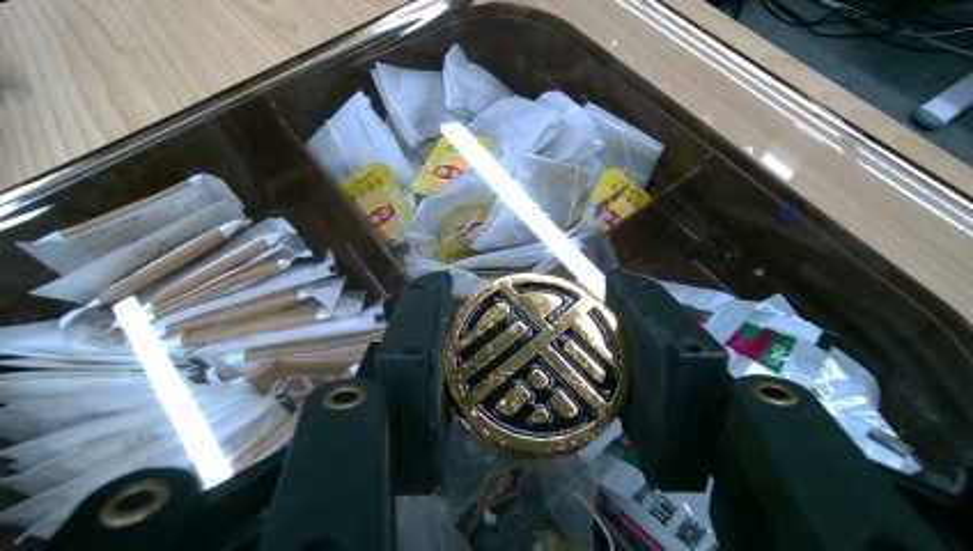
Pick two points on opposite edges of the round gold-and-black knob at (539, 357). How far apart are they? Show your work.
Actual span ≈ 3.1 cm
Opposite edges: (509, 449), (565, 281)
Span in pixels = sqrt((565 - 509)^2 + (449 - 281)^2) = 177 px
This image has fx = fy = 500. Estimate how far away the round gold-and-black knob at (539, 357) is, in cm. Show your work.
Depth = focal length * actual span / span in pixels = 500 * 3.1 / 177 = 8.8 cm
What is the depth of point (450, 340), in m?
0.086
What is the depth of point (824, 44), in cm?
139.3
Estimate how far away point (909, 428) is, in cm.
16.8
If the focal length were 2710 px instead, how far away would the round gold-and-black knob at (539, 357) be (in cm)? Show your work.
Depth = focal length * actual span / span in pixels = 2710 * 3.1 / 177 = 47.5 cm
